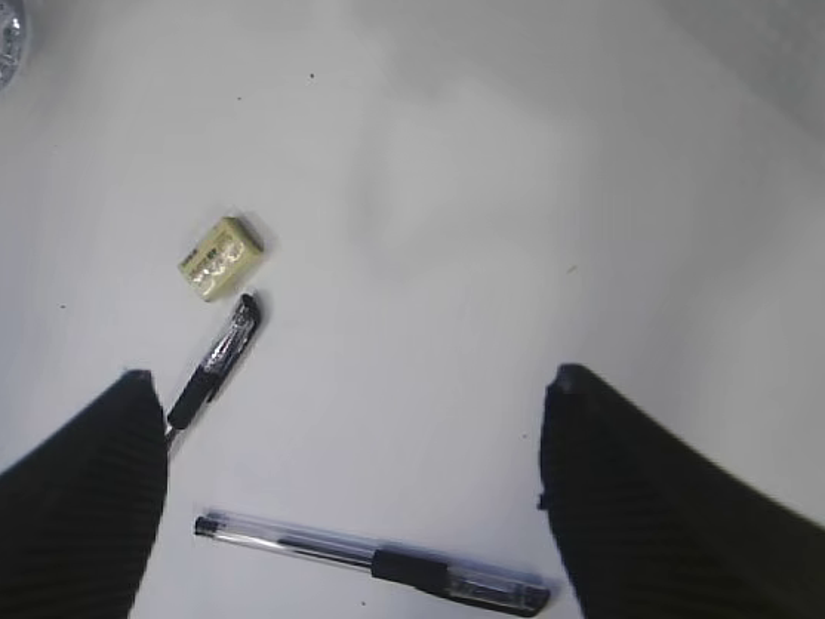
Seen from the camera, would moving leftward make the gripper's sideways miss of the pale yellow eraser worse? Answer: No
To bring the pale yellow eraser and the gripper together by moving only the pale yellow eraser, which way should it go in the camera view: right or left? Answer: Right
